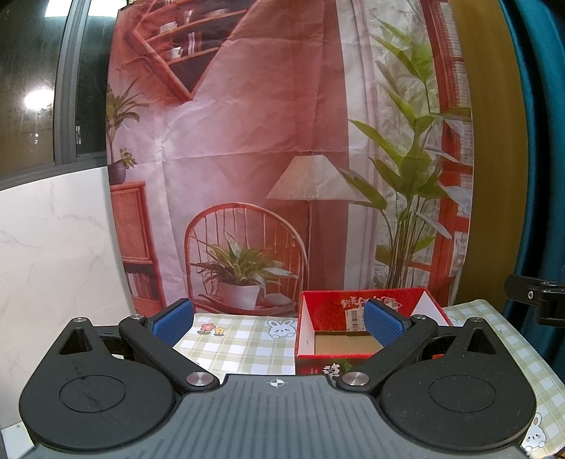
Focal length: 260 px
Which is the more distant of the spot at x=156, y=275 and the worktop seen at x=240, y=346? the spot at x=156, y=275
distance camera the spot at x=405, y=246 70.6 cm
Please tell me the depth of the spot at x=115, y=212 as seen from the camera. 82.0 cm
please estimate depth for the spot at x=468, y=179 58.8 cm
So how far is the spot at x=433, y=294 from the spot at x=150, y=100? 108.4 cm
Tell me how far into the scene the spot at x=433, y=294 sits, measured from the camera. 71.6 cm
